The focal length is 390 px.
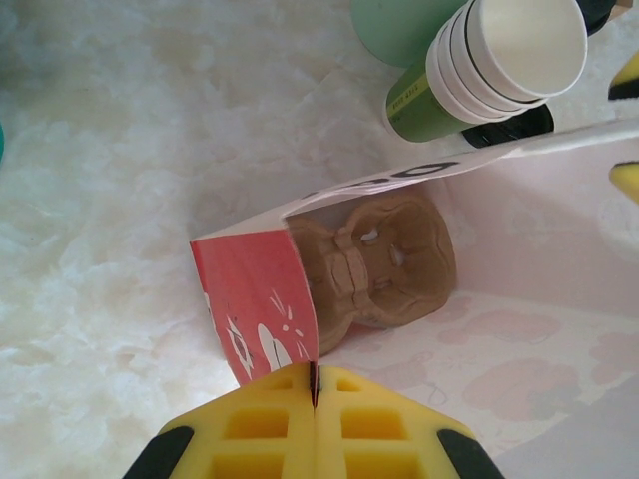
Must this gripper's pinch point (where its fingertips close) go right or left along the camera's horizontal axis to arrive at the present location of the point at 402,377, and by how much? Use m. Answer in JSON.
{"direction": "right", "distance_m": 0.056}

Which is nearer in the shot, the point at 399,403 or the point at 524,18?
the point at 399,403

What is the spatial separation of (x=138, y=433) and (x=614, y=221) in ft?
1.194

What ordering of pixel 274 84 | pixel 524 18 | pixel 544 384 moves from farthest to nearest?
1. pixel 274 84
2. pixel 524 18
3. pixel 544 384

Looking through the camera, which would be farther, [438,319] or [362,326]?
[362,326]

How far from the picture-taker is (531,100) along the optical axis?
0.260 meters

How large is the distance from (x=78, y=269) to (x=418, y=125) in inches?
12.06

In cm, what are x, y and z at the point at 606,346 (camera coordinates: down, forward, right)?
(5.6, 20.9, 15.8)

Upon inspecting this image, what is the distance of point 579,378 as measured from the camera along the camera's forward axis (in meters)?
0.195

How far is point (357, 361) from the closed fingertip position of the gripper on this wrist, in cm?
19.6

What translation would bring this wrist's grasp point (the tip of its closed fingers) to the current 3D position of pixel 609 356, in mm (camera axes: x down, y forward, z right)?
(25, 107, 153)

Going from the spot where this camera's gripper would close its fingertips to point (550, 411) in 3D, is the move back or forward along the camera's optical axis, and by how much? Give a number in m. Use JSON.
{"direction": "forward", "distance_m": 0.087}

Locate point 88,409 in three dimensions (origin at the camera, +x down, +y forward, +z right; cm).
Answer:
(12.9, 30.0, -17.4)

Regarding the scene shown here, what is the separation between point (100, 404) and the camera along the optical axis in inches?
11.93

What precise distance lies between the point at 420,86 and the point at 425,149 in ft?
0.342

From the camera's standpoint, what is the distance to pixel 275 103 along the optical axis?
35.9cm

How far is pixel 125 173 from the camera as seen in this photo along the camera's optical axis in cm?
31.8

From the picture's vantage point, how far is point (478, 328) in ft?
0.887

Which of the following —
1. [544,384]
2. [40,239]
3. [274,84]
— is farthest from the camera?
[274,84]

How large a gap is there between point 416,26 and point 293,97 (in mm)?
124

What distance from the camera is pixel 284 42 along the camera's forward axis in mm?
365

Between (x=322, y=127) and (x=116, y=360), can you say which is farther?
(x=322, y=127)

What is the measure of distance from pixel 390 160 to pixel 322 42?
0.131 metres

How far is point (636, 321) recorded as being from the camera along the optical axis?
0.218 metres

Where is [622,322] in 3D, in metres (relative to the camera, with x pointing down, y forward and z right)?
(0.046, 0.222, 0.177)

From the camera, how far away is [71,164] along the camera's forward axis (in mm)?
306

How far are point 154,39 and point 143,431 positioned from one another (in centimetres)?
32.4
